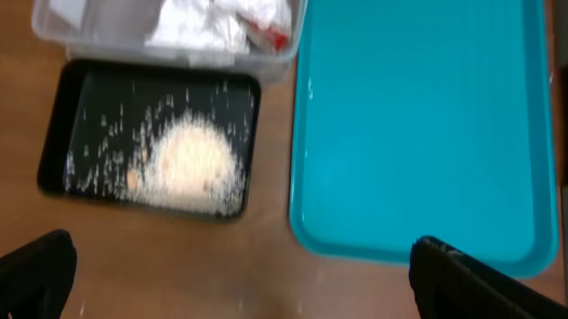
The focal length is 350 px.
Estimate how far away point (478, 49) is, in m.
0.457
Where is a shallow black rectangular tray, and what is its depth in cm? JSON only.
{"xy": [107, 92], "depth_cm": 49.5}
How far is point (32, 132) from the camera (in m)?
0.497
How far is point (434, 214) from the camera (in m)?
0.427
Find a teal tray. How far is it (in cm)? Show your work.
Pixel: (422, 157)
Edge pixels: (295, 103), (550, 115)
Apparent size = sqrt((550 - 295)^2 + (115 - 103)^2) = 255 px
Physical size: about 30.7 cm
Depth = focal length * physical size / apparent size = 350 * 30.7 / 255 = 42.1 cm
